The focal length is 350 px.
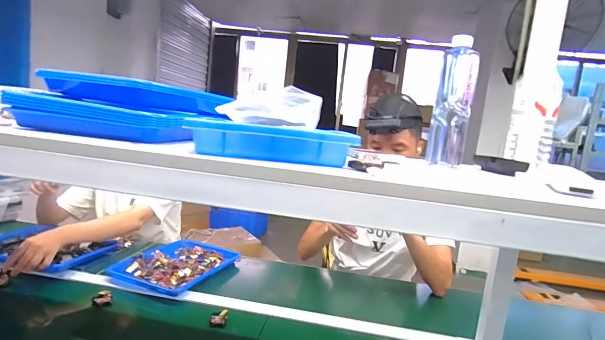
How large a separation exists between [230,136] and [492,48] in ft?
8.28

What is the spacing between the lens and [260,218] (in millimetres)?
2851

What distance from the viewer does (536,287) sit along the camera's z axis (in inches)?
91.33

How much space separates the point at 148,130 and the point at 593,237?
21.55 inches

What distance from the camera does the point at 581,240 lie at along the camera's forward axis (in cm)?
36.4

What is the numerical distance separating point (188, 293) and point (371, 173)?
64.4cm

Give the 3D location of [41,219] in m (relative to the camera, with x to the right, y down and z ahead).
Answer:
(-0.848, 0.160, 1.127)

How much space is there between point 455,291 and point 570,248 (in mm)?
656

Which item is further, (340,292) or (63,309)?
(340,292)

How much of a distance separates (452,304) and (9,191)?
1449 millimetres

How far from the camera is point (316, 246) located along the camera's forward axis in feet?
3.67

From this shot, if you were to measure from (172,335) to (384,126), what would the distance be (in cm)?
94.4

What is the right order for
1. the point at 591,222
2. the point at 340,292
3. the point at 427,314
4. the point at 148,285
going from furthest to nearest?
the point at 340,292
the point at 427,314
the point at 148,285
the point at 591,222

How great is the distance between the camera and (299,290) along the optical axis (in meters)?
1.01

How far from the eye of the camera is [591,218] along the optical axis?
1.124 feet

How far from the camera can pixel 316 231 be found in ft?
3.68

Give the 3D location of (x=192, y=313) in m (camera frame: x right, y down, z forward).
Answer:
(-0.256, 0.334, 0.806)

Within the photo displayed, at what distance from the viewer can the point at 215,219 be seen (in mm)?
2688

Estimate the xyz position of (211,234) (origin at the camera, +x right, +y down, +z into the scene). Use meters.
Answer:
(-0.657, 0.467, 2.505)

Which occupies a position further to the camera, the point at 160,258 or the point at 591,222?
the point at 160,258

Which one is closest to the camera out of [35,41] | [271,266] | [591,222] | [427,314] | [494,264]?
[591,222]

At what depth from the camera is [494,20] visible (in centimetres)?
233.9

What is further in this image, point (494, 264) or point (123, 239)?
point (123, 239)
